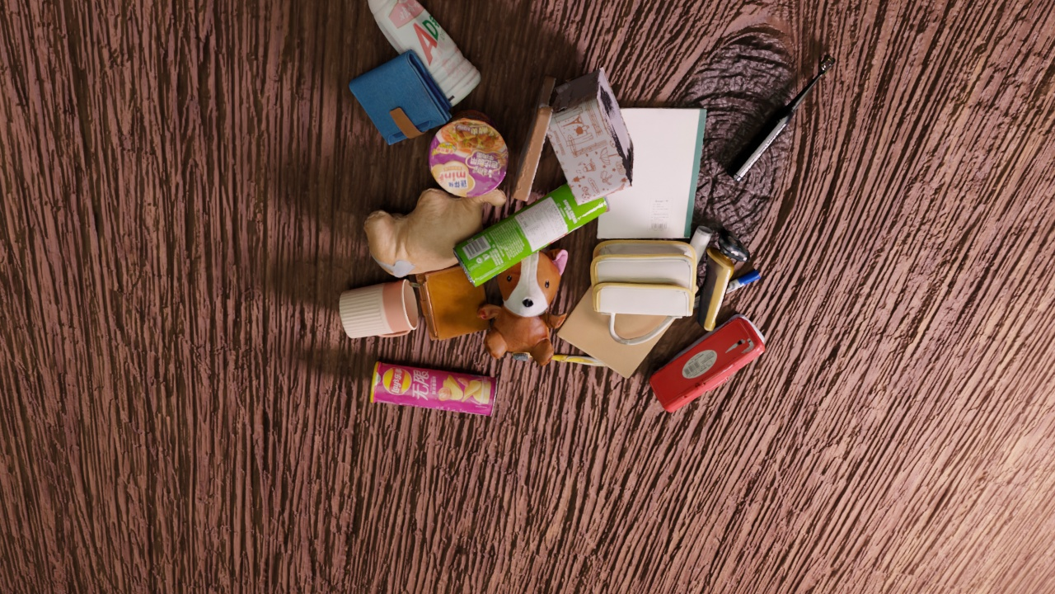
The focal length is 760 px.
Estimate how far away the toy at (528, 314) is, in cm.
119.9
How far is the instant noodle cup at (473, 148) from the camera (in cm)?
107.4
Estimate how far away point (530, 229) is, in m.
1.084
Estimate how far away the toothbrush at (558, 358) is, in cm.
131.4
